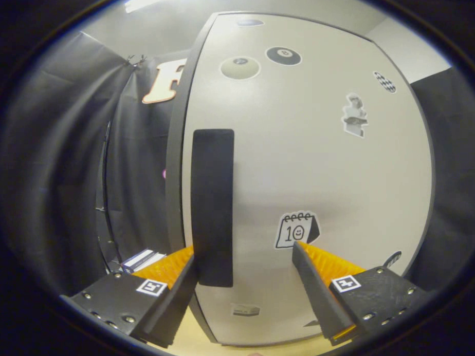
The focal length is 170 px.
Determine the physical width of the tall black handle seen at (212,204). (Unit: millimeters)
about 29 mm
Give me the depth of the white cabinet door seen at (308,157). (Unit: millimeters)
about 143 mm
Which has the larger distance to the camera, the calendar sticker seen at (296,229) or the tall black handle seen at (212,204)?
the calendar sticker
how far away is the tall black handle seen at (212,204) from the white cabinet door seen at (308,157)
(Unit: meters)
about 0.094 m
